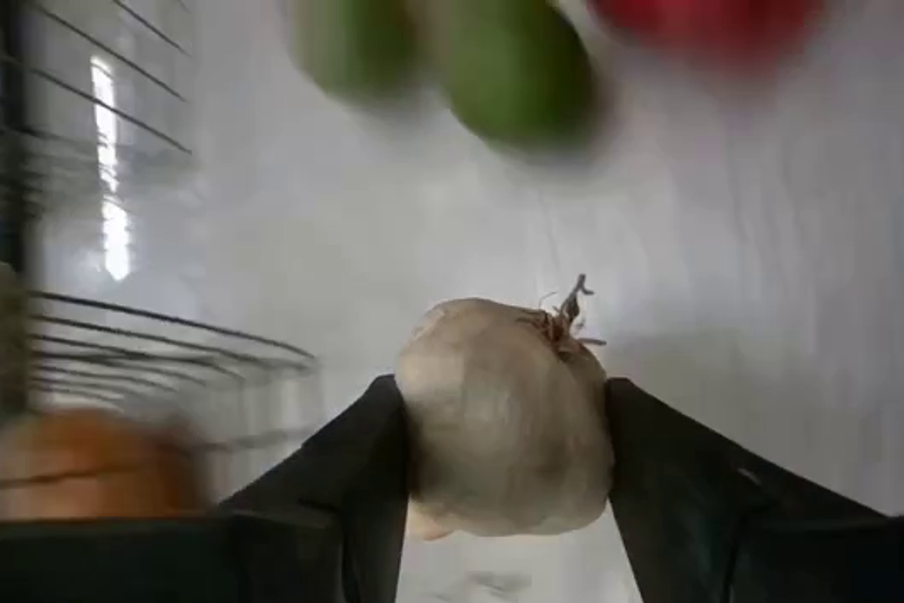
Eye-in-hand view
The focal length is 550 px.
Input: What's the camera depth reading for the white garlic bulb at pixel x=505, y=417 in cm?
Output: 9.2
